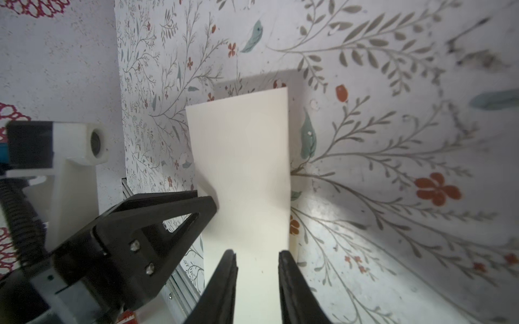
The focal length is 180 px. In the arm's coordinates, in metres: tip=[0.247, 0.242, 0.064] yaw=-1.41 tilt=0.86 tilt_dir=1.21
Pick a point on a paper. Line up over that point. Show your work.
Paper: pixel (238, 127)
Spot straight below the gripper: (307, 228)
Offset right in the picture: about -0.047 m
Offset up in the picture: about 0.069 m
Picture right, in the arm's axes = (cos(yaw), sin(yaw)) = (cos(-1.41), sin(-1.41)) = (0.160, -0.987)
Picture up, in the arm's axes = (-sin(yaw), cos(yaw)) = (0.987, 0.160)
Move = offset right * picture right + offset up * picture up = -0.047 * (0.160, -0.987) + 0.069 * (0.987, 0.160) = (0.061, 0.057) m
New position = tip + move = (0.247, 0.242) + (0.061, 0.057) = (0.308, 0.299) m
Length of the move = sqrt(0.061^2 + 0.057^2) = 0.083 m
Already lined up (within 0.02 m)? 0.083 >= 0.02, so no
